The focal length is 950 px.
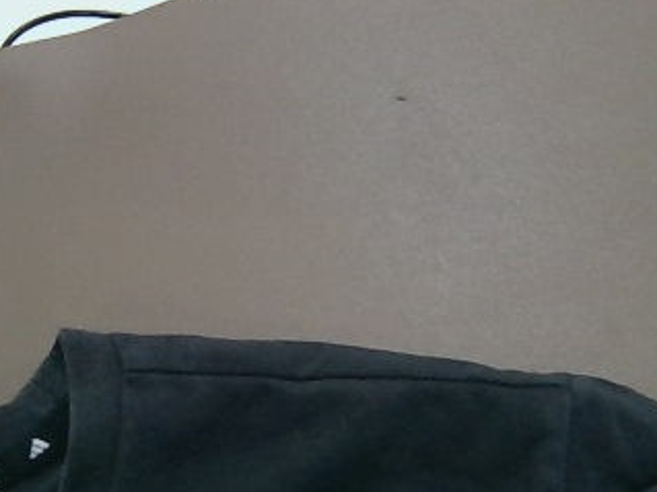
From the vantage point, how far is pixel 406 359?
274 millimetres

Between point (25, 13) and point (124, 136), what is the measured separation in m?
0.230

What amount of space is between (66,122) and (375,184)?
4.49 inches

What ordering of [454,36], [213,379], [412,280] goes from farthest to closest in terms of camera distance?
1. [454,36]
2. [412,280]
3. [213,379]

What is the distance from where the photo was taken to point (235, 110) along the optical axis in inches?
13.16

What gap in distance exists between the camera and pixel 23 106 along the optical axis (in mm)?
343

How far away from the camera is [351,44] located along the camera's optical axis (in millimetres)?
344

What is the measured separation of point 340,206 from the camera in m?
0.310

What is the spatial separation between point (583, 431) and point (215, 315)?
4.39 inches

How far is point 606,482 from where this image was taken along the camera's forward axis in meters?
0.251

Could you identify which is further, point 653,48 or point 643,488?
point 653,48

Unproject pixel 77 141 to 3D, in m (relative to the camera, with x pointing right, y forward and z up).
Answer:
(-0.089, 0.333, 0.037)

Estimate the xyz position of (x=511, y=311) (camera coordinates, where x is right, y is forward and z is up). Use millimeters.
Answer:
(53, 286, -20)

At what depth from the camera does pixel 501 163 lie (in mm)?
313

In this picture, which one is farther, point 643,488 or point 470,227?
point 470,227

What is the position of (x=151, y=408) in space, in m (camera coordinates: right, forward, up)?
(-0.051, 0.268, -0.047)

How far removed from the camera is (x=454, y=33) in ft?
1.122

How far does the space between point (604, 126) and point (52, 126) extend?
0.186 m

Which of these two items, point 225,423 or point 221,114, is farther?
point 221,114

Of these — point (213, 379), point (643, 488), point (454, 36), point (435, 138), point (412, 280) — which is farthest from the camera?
point (454, 36)

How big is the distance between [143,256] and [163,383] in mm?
53

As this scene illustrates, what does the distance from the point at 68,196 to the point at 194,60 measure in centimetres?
6.9

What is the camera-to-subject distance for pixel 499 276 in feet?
0.960
